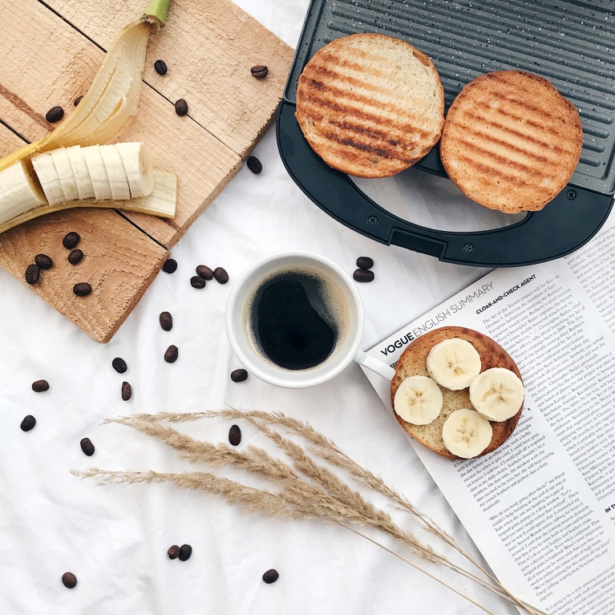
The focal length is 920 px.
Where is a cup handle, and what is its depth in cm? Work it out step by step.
Location: (374, 365)
Opposite edges: (357, 355), (394, 375)
Size in the image = √((394 - 357)² + (375 - 355)²) = 42 px
Actual size ≈ 2.6 cm
Depth = focal length · actual size / size in the image = 920 · 2.6 / 42 = 57.0 cm
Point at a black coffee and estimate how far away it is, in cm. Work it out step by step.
Location: (297, 319)
Opposite edges: (293, 271), (300, 369)
Size in the image = √((300 - 293)² + (369 - 271)²) = 98 px
Actual size ≈ 6.1 cm
Depth = focal length · actual size / size in the image = 920 · 6.1 / 98 = 57.3 cm
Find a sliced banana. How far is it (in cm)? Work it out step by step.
Location: (454, 363)
Opposite edges: (427, 360), (479, 366)
Size in the image = √((479 - 427)² + (366 - 360)²) = 52 px
Actual size ≈ 3.3 cm
Depth = focal length · actual size / size in the image = 920 · 3.3 / 52 = 58.4 cm
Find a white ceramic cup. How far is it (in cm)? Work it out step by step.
Location: (342, 345)
Opposite edges: (232, 288), (392, 376)
Size in the image = √((392 - 232)² + (376 - 288)²) = 183 px
Actual size ≈ 11.0 cm
Depth = focal length · actual size / size in the image = 920 · 11.0 / 183 = 55.3 cm
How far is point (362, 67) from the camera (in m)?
0.561
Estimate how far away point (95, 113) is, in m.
0.572
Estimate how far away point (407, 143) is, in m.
0.561
